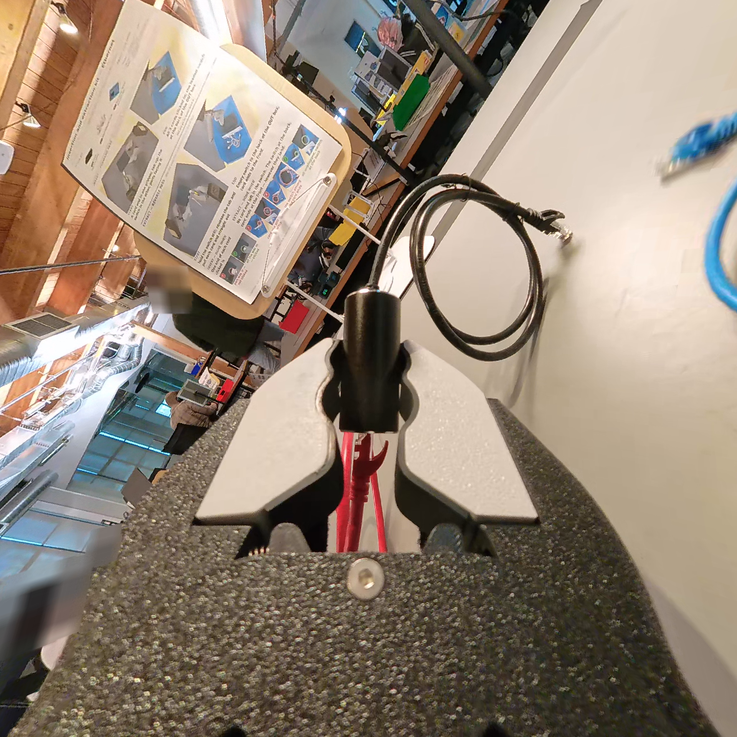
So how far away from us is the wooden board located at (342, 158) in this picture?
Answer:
roughly 46.6cm
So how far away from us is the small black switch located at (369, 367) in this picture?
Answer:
roughly 10.9cm
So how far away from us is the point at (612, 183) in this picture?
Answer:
roughly 22.8cm
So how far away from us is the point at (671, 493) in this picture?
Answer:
roughly 12.7cm
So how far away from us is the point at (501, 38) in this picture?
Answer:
roughly 156.1cm
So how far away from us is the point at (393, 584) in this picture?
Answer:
roughly 4.9cm
